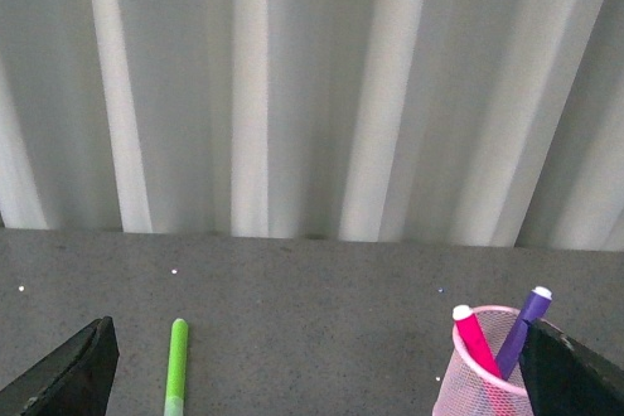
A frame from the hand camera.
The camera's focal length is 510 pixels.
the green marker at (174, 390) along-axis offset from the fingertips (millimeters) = 228
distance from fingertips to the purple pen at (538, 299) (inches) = 12.8
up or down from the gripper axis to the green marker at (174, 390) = down
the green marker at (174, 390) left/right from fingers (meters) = left 0.088
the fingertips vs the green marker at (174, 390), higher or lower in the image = higher
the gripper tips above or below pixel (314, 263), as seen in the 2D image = below
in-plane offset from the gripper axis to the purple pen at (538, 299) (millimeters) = right 189, then down 154
